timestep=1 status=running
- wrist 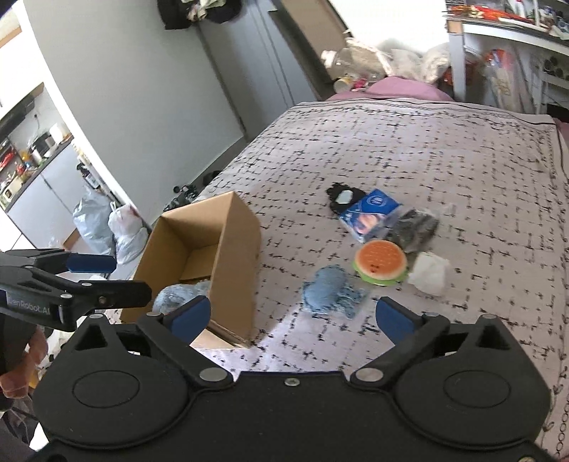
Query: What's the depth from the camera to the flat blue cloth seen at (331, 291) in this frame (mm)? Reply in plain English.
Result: About 291 millimetres from the camera.
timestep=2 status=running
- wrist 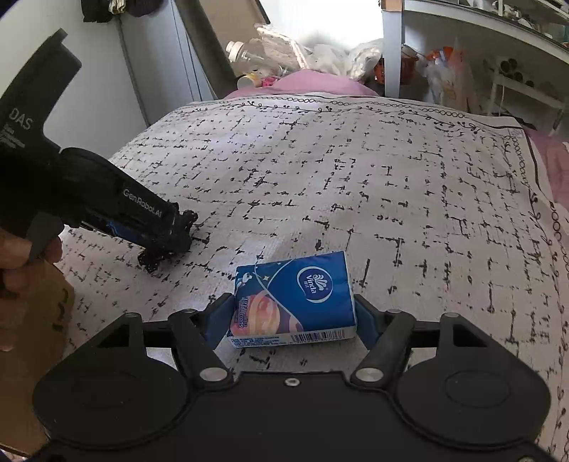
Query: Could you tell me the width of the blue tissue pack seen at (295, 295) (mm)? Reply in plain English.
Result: 60 millimetres or so.
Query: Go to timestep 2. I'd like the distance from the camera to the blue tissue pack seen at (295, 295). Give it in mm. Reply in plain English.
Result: 129 millimetres.
